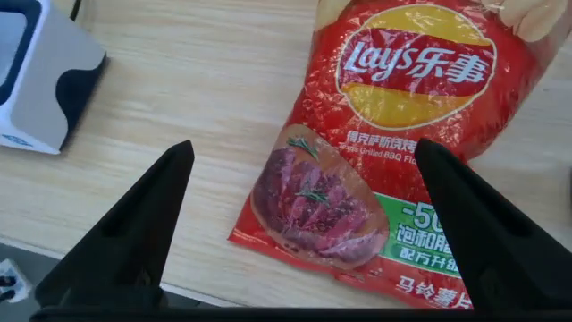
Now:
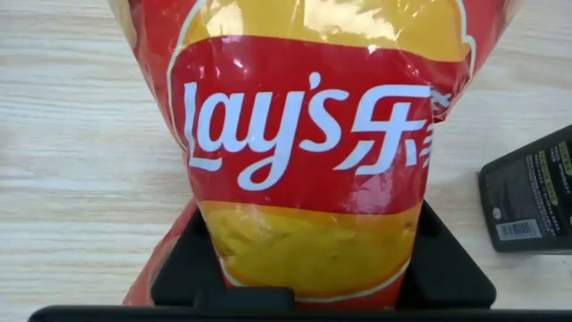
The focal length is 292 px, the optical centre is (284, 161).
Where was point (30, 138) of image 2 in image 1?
[154, 81]
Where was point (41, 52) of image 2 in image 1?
[169, 14]
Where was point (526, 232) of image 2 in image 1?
out of view
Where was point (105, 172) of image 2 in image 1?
[206, 115]
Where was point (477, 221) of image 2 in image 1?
[564, 217]
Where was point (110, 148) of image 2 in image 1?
[212, 96]
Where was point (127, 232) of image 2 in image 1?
[217, 166]
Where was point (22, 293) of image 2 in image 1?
hidden
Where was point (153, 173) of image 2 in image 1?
[244, 121]
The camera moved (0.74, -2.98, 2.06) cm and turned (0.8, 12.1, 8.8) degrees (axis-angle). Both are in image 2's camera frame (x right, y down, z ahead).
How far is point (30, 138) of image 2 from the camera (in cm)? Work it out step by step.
Match in image 1: (154, 81)
Lens distortion: small
Without the rotation = (154, 81) rotated by (-0.8, -12.1, -8.8) degrees = (59, 104)
Parallax in y = 104 − 138 = -34 px
Pixels from centre = 104 − 161 = -57 px
Depth = (focal length × move down − pixels from centre × move ahead) ÷ parallax = (292 × (-2.98) − (-57) × 2.06) ÷ (-34) = (-870.16 − (-117.42)) ÷ (-34) = -752.74 ÷ (-34) = 22.1 cm
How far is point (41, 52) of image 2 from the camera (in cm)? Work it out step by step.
Match in image 1: (169, 14)
Lens distortion: small
Without the rotation = (169, 14) rotated by (-0.8, -12.1, -8.8) degrees = (67, 28)
Parallax in x = 67 − 41 = 26 px
Pixels from centre = 67 − 284 = -217 px
Depth = (focal length × move right − pixels from centre × move ahead) ÷ parallax = (292 × 0.74 − (-217) × 2.06) ÷ 26 = (216.08 − (-447.02)) ÷ 26 = 663.1 ÷ 26 = 25.5 cm
